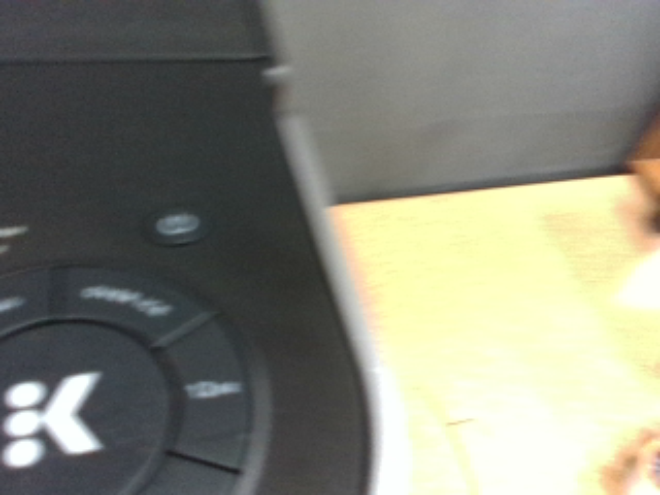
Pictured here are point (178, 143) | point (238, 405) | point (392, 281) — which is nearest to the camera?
point (238, 405)

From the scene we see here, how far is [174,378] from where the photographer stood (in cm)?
11.3

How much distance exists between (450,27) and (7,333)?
0.480 metres

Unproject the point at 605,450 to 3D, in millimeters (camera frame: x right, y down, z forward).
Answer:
(197, 152, 473)

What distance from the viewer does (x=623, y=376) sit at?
522mm

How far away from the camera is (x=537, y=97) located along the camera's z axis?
2.022 ft

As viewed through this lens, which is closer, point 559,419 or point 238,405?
point 238,405

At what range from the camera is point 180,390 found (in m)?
0.112

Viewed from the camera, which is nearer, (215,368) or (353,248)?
(215,368)

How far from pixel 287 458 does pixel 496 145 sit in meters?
0.575

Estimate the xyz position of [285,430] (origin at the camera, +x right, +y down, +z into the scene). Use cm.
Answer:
(-1.0, 3.2, 11.2)

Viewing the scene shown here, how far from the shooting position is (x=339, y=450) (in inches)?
4.37

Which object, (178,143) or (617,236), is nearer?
(178,143)

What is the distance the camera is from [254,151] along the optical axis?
0.159 m

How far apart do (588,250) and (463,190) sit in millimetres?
133

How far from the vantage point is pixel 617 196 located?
2.216ft

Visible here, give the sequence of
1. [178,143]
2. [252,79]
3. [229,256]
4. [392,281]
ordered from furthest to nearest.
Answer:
1. [392,281]
2. [252,79]
3. [178,143]
4. [229,256]

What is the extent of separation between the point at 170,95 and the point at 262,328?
7.7 centimetres

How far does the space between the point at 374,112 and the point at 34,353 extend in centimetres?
47.2

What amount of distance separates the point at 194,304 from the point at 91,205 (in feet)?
0.116

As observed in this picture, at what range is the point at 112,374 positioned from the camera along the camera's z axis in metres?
0.112

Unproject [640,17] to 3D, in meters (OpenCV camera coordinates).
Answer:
(0.277, -0.212, 0.587)

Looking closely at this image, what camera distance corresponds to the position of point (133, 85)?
168 millimetres
